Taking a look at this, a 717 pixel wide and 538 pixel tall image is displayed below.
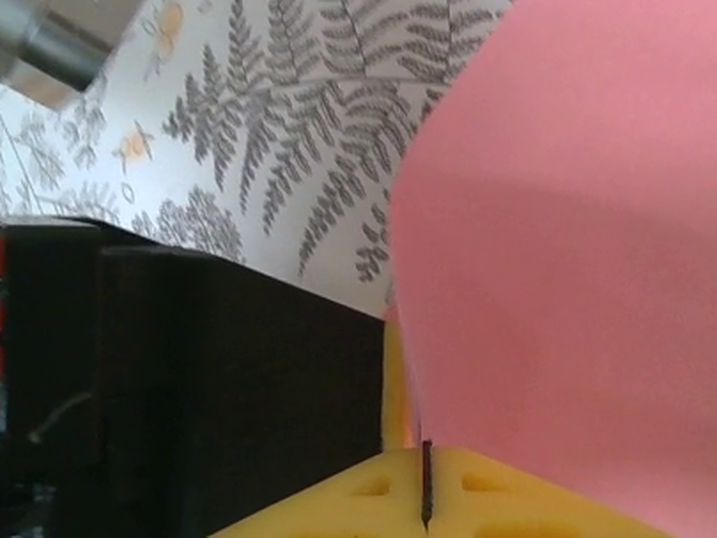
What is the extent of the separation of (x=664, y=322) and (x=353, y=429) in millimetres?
56

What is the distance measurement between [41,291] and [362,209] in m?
0.108

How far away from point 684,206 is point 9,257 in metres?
0.102

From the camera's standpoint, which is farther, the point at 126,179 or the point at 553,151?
the point at 126,179

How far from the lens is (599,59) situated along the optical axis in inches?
5.01

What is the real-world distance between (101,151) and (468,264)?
6.66 inches

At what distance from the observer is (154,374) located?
103 mm

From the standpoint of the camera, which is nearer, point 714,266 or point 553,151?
point 714,266

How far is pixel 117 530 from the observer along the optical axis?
0.335ft

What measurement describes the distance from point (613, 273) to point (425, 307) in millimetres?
45

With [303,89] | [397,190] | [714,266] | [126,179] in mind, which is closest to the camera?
[714,266]

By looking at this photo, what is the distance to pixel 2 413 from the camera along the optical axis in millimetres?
69

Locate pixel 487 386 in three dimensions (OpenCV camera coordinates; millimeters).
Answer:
(27, 24, 142)

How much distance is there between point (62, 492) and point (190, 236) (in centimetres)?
13.0

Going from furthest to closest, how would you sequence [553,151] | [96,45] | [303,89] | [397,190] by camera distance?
[303,89], [397,190], [553,151], [96,45]

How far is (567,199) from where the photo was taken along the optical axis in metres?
0.131

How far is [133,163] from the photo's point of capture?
0.246 meters

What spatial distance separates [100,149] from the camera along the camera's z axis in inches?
10.30

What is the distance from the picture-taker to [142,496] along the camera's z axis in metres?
0.103

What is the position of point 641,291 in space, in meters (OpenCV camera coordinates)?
(0.051, 0.004, 0.120)

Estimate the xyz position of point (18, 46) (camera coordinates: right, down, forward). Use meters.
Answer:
(-0.043, -0.028, 0.088)

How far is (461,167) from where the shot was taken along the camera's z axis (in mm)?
149

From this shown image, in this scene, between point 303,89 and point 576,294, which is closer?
point 576,294
